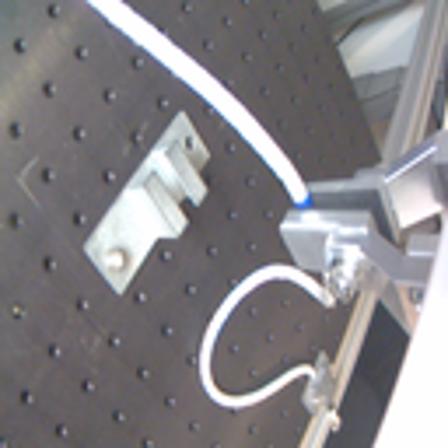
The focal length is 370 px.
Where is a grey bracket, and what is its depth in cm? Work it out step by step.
Position in the image: (148, 211)
Endpoints: (128, 187), (185, 228)
Span in pixels = √((185 − 128)² + (228 − 187)²) = 70 px
Real span ≈ 3.5 cm
Depth = focal length × real span ÷ span in pixels = 370 × 3.5 ÷ 70 = 18.5 cm
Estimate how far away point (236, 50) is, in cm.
25.4
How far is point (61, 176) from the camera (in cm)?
18.1
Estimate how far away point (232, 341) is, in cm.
25.0
